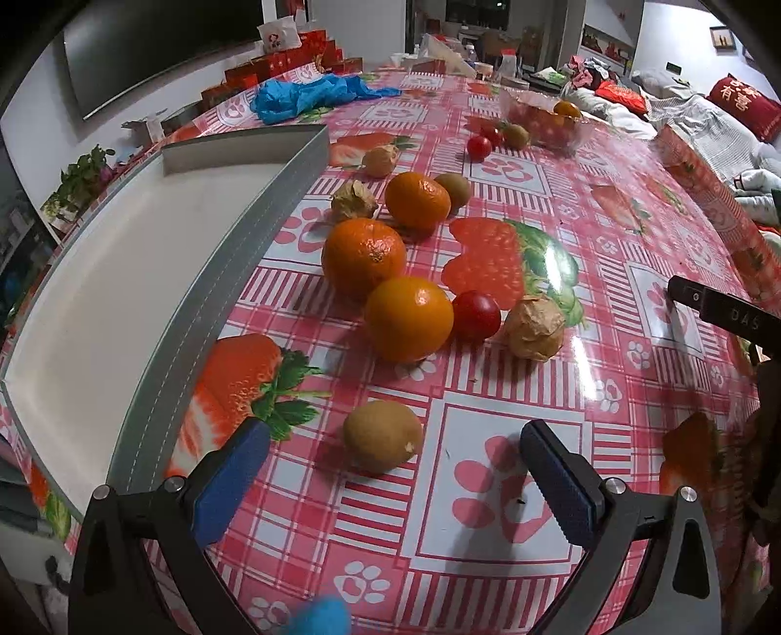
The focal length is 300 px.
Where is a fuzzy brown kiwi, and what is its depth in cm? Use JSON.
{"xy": [381, 442], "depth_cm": 9.2}
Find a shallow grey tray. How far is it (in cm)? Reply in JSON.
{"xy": [273, 215], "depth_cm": 15.8}
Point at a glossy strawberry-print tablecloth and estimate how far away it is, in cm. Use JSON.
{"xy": [487, 489], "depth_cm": 10.0}
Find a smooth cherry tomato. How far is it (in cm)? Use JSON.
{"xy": [475, 315], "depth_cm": 12.3}
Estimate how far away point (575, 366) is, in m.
0.127
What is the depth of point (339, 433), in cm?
11.3
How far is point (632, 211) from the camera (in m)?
0.210
